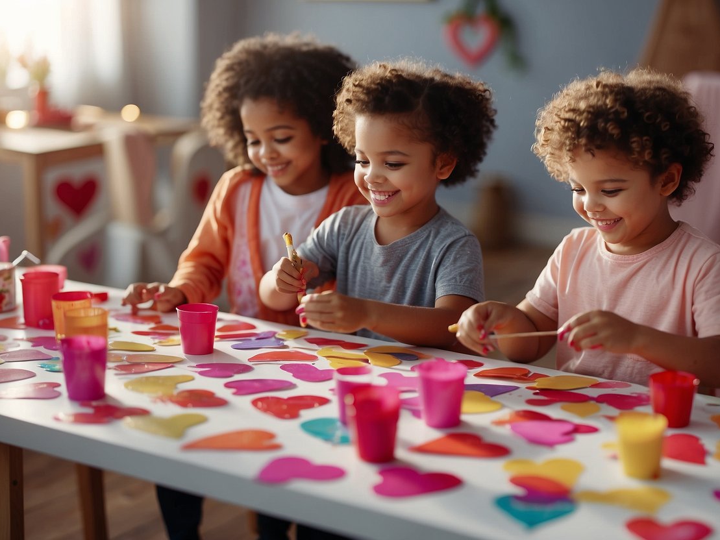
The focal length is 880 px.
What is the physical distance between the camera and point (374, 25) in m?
5.01

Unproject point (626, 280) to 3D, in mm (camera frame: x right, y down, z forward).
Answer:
(441, 17, 1458)

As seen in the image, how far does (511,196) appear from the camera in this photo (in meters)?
4.88

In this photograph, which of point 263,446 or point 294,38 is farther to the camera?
point 294,38

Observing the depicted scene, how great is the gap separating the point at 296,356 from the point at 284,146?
0.62m

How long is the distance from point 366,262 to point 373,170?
0.20 metres

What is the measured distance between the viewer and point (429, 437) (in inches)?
41.6

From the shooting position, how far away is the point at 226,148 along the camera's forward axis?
2.02 metres

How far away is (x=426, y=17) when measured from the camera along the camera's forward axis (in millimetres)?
4843

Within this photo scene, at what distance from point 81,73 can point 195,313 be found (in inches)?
145

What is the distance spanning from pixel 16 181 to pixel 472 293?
2.82 meters

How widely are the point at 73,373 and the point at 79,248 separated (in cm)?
220

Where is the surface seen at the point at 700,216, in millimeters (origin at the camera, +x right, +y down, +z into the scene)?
(1444, -227, 3733)

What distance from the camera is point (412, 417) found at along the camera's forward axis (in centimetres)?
112

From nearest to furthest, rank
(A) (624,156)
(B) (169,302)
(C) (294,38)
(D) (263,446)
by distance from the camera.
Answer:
(D) (263,446) → (A) (624,156) → (B) (169,302) → (C) (294,38)

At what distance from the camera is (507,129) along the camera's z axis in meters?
4.81

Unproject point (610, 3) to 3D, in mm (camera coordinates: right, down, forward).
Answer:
(1244, -1323, 4368)

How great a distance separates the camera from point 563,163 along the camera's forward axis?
1.44 metres

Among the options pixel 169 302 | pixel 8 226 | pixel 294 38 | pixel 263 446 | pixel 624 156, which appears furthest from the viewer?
pixel 8 226

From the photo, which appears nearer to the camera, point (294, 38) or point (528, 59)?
point (294, 38)

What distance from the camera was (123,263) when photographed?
10.5 feet

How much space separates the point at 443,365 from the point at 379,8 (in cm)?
415

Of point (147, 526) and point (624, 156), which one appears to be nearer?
point (624, 156)
